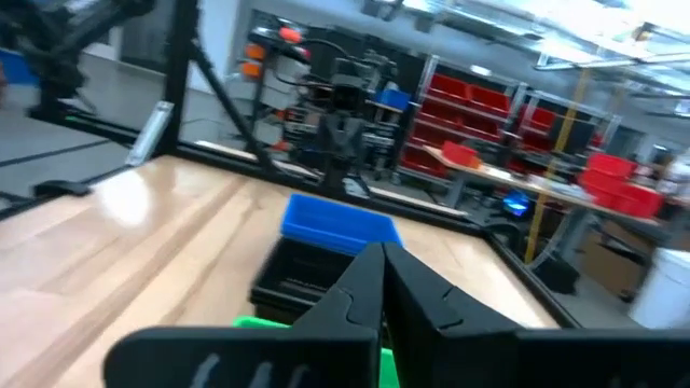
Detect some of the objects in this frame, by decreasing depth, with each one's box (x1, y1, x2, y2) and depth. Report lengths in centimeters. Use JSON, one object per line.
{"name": "red plastic bin", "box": [410, 123, 463, 148], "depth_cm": 392.5}
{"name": "red plastic bin", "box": [458, 114, 500, 142], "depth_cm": 387.7}
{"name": "storage rack", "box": [396, 55, 526, 186], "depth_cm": 384.8}
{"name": "red plastic bin", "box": [469, 85, 510, 117], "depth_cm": 382.3}
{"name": "red plastic bin", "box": [428, 74, 470, 106], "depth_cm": 380.6}
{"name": "red plastic bin", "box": [520, 107, 555, 134], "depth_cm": 380.3}
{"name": "cardboard box", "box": [582, 222, 656, 295], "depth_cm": 274.4}
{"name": "red plastic bin", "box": [442, 141, 477, 166], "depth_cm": 250.4}
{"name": "red plastic bin", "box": [578, 170, 625, 194], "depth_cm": 241.9}
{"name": "red plastic bin", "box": [586, 153, 636, 179], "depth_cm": 233.9}
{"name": "red plastic bin", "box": [588, 188, 619, 209], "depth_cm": 232.6}
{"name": "red plastic bin", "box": [615, 184, 663, 218], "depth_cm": 230.7}
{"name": "white trash can", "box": [629, 249, 690, 329], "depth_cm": 224.6}
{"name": "blue plastic bin", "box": [281, 194, 402, 255], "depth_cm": 51.5}
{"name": "black plastic bin", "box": [250, 237, 354, 324], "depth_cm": 37.9}

